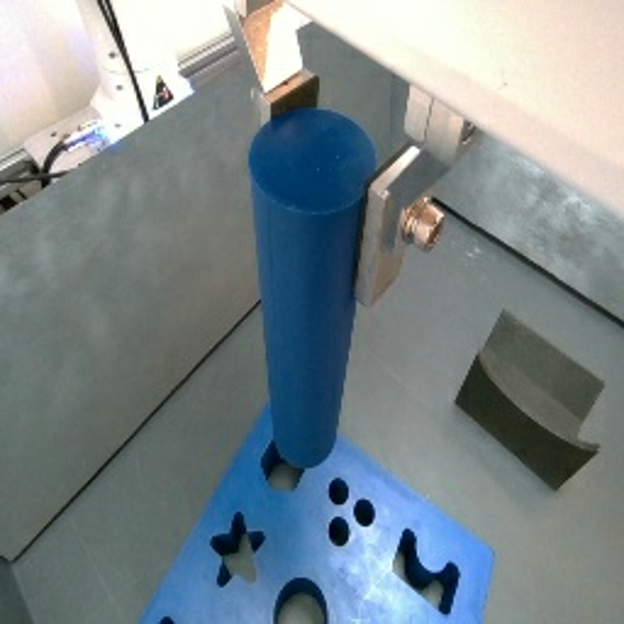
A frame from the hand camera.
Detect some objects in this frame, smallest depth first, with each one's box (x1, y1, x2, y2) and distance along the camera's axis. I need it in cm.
- blue board with holes: [141, 412, 495, 624], 35.2 cm
- dark gray curved block: [456, 312, 604, 488], 44.7 cm

